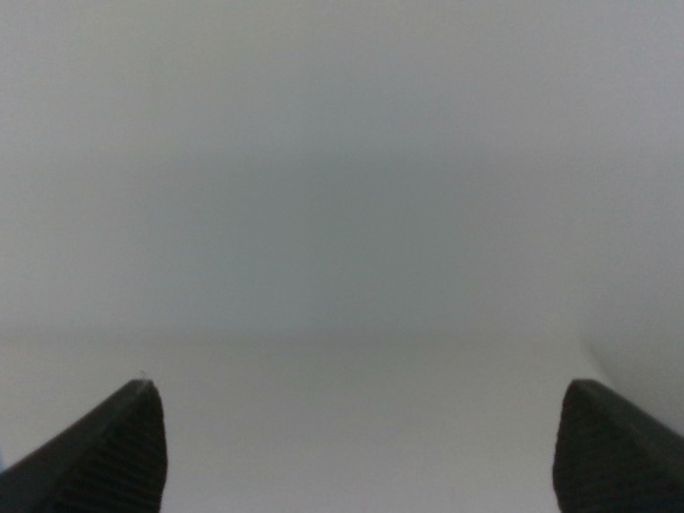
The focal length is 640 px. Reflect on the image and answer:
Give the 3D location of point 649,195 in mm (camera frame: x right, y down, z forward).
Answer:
(289, -57, 616)

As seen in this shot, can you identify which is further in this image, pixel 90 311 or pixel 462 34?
pixel 90 311

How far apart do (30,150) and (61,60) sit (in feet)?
0.311

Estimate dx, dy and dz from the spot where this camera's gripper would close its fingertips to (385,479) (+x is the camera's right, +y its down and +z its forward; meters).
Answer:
(0.027, 0.127, 0.341)

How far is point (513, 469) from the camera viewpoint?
47.3 cm

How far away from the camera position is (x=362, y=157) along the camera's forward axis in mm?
616

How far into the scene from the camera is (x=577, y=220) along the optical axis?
2.055 feet

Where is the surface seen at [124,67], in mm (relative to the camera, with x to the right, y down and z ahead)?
(-203, -176, 601)

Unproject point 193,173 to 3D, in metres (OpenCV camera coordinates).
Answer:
(-0.146, -0.082, 0.629)

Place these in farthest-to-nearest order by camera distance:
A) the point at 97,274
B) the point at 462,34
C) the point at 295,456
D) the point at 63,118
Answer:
the point at 97,274 > the point at 63,118 > the point at 462,34 > the point at 295,456

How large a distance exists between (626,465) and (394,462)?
1.318 ft

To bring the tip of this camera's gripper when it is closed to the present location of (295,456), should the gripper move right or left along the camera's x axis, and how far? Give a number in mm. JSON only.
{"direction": "left", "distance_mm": 39}

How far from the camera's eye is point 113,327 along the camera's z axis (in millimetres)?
681

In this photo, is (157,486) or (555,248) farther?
(555,248)

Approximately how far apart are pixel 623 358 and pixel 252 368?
375 millimetres

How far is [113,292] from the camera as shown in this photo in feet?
2.199

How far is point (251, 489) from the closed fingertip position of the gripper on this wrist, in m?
0.358

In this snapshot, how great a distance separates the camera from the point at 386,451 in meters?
0.492

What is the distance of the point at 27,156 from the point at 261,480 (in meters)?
0.402

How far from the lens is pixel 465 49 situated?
0.583 metres

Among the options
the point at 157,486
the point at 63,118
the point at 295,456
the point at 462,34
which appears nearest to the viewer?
the point at 157,486

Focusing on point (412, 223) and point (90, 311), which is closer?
point (412, 223)

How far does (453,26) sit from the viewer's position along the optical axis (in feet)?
1.892

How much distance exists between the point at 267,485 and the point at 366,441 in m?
0.091

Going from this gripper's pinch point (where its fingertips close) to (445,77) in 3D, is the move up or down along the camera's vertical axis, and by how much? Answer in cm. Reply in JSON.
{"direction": "up", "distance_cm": 19.4}

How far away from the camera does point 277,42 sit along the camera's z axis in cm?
58.7

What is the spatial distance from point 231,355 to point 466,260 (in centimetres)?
25.6
